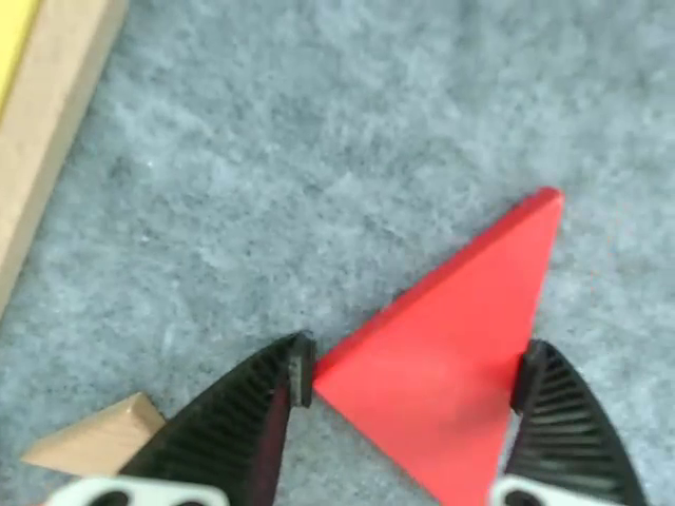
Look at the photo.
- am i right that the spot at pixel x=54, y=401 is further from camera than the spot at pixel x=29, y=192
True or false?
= true
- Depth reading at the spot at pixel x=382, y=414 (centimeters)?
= 11.3
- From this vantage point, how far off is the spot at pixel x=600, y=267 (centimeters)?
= 10.9
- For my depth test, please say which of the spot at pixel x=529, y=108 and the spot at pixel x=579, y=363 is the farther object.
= spot at pixel x=579, y=363
